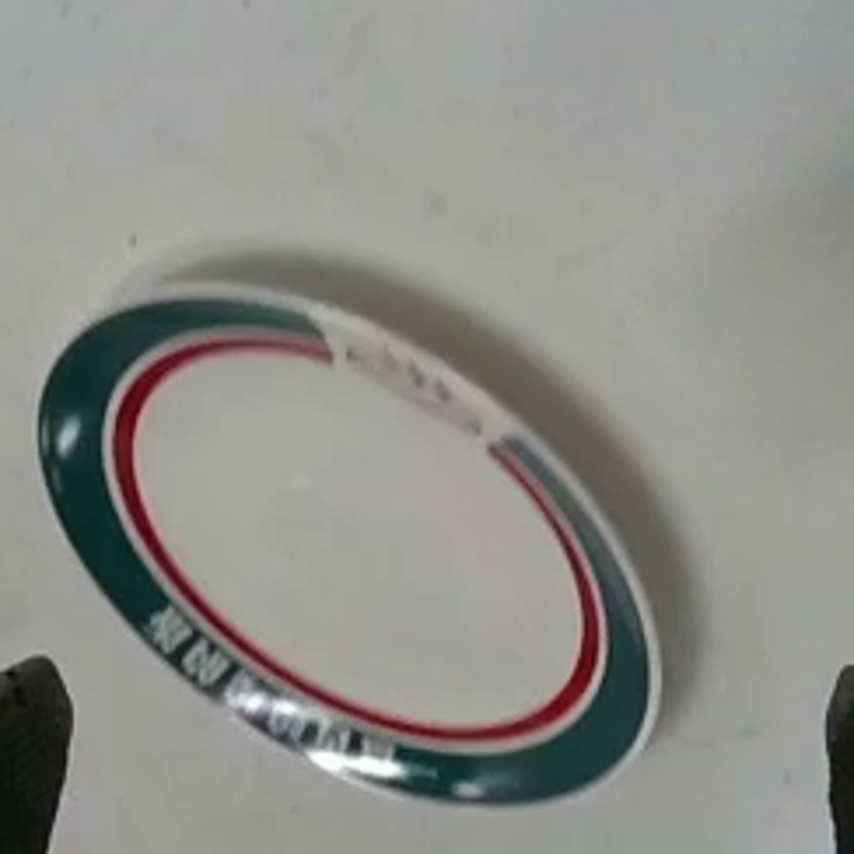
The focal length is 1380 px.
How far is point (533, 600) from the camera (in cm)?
35.7
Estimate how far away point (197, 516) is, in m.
0.39
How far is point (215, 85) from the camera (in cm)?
29.0
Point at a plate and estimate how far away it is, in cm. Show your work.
Location: (348, 551)
Opposite edges: (67, 348), (636, 750)
Size in pixels = √((636 − 67)² + (750 − 348)²) = 697 px
Physical size ≈ 17.6 cm
Depth = focal length × physical size / size in pixels = 1380 × 17.6 / 697 = 34.8 cm
